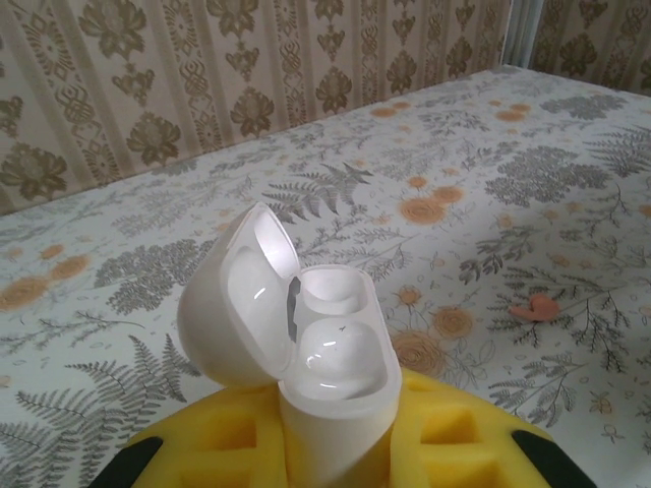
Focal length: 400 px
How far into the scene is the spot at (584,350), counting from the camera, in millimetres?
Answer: approx. 259mm
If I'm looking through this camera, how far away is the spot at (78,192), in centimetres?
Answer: approx. 50.3cm
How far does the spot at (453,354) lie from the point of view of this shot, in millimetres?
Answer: approx. 263mm
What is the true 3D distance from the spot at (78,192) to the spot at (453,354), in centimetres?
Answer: approx. 48.9cm
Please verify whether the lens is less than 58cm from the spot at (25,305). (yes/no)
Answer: yes
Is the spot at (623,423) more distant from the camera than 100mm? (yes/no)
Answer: yes
